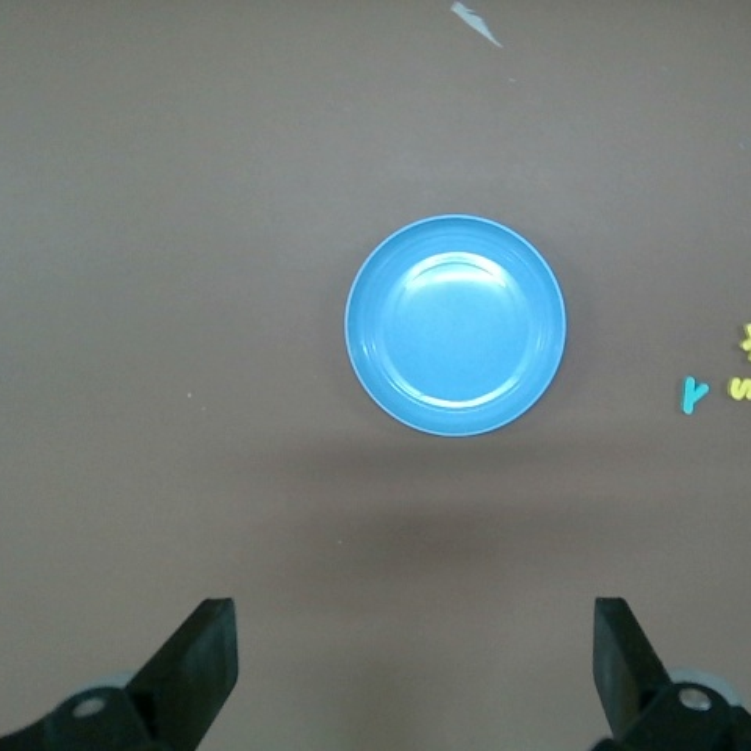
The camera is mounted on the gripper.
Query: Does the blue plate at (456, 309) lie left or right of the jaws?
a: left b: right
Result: b: right
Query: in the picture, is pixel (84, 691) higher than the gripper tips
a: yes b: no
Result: b: no
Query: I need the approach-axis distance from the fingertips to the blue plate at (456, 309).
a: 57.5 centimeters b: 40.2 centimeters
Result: b: 40.2 centimeters
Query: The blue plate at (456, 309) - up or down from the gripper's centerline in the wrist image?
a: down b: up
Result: b: up
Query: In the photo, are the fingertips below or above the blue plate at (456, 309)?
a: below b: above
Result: a: below
